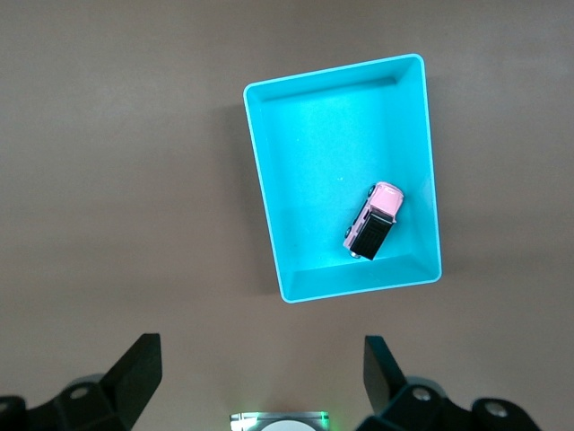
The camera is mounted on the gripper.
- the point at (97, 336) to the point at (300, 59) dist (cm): 62
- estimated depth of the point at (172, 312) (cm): 64
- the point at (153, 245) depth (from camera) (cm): 62
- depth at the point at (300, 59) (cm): 55
